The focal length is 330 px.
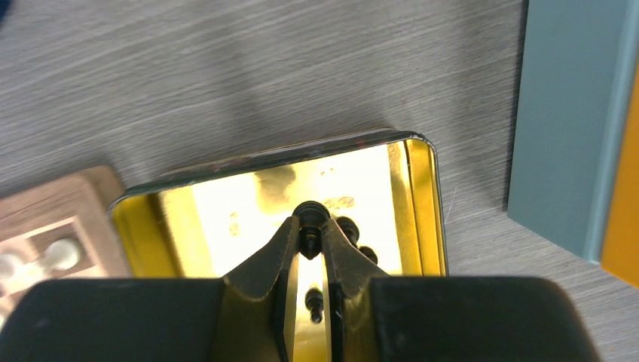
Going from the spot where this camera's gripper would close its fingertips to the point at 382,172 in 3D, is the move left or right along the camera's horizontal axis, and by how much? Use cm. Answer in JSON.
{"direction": "right", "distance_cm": 4.7}

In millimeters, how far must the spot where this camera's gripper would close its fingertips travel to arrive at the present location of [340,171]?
72

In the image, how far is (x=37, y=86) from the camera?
0.200 m

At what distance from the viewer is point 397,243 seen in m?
0.227

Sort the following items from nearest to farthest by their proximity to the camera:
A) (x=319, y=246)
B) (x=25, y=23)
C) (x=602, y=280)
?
1. (x=319, y=246)
2. (x=25, y=23)
3. (x=602, y=280)

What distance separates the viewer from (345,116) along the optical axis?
21.0cm

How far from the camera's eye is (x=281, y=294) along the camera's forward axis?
0.072 metres

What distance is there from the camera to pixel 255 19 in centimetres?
19.5

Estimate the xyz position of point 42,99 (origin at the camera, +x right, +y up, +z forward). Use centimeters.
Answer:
(-17.1, 5.4, 20.2)

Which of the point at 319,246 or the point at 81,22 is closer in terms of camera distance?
the point at 319,246

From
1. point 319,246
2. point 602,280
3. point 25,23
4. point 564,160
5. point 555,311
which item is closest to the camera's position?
point 555,311

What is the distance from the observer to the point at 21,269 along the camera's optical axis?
19.5 centimetres

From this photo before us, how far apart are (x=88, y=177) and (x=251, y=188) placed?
0.095 metres

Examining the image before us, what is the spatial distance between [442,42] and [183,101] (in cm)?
16.6

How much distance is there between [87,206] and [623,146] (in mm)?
276

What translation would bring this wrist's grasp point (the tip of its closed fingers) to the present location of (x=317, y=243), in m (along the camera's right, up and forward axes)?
(0.004, -0.008, -0.007)

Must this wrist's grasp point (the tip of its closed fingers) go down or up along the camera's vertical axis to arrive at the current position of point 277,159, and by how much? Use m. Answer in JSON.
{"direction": "up", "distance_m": 0.031}

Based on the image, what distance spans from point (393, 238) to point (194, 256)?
0.138 meters

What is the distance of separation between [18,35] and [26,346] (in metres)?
0.245

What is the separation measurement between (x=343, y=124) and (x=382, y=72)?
0.040m

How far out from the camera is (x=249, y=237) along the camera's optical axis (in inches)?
8.77

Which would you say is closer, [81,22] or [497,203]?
[81,22]

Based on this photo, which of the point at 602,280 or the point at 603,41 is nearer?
the point at 603,41

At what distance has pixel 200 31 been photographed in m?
0.196

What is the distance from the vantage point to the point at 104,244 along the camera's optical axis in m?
0.197

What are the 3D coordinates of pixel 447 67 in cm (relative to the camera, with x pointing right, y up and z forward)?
(8.3, 7.4, 20.5)

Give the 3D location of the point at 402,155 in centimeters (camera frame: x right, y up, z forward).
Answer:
(5.7, 1.9, 21.2)
